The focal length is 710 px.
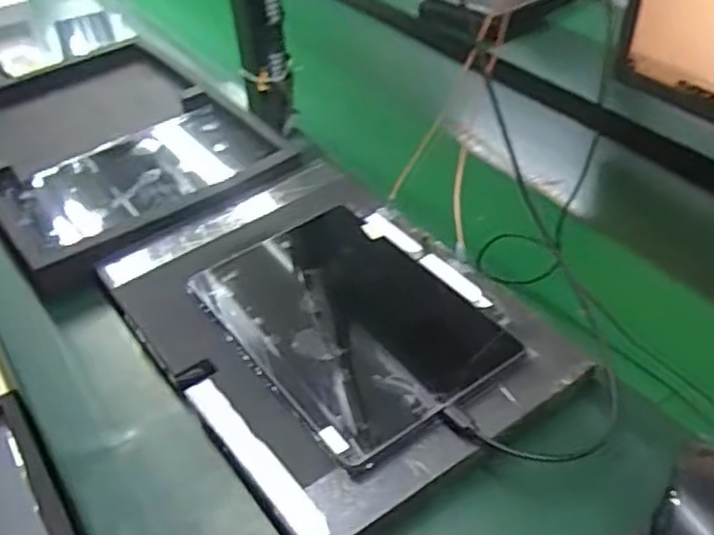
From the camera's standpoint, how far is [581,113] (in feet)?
2.813

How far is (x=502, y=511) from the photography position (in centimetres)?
47.8

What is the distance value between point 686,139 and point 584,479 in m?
0.476

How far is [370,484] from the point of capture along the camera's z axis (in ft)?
1.530

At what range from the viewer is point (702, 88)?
0.741m

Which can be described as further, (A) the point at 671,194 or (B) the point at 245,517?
(A) the point at 671,194

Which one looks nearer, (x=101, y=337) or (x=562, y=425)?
(x=562, y=425)

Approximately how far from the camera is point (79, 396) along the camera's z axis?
0.574 meters

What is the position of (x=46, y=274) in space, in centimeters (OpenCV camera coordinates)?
(-27.8, 0.8, 65.7)

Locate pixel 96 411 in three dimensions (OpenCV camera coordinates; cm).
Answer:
(-20.5, 11.4, 56.5)

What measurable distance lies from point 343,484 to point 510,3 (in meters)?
0.896

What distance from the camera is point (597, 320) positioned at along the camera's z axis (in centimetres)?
56.3

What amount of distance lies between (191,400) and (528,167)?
19.83 inches

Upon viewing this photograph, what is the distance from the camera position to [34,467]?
0.627 m

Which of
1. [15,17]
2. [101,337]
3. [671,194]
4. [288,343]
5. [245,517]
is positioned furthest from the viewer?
[15,17]

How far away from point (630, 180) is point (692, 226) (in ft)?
0.291

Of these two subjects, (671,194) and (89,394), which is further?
(671,194)

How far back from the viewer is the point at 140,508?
483 mm

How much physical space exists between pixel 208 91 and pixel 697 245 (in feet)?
1.932

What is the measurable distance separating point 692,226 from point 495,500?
0.452 metres

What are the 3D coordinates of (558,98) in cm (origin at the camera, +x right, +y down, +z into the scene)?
(24.5, -20.4, 86.7)

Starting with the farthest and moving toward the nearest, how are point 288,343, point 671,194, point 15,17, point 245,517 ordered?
1. point 15,17
2. point 671,194
3. point 288,343
4. point 245,517

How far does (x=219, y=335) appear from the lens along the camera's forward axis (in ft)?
1.885
